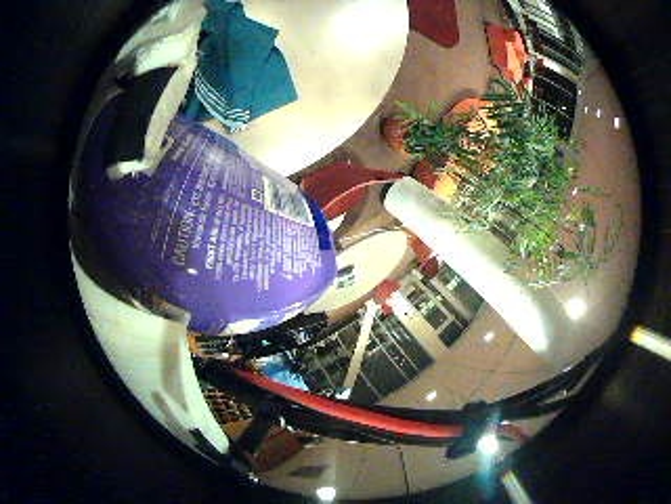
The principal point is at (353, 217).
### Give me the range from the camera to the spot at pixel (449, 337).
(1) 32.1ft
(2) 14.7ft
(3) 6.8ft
2

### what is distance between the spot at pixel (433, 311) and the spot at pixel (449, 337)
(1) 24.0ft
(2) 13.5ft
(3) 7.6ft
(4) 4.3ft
4

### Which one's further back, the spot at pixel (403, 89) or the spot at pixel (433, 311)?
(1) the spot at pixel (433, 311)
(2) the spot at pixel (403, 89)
1

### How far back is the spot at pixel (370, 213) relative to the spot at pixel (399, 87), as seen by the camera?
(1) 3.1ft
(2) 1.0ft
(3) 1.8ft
1

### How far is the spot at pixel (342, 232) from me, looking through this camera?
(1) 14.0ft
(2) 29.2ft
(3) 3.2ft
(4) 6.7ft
4

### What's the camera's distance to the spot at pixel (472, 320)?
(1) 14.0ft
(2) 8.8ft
1

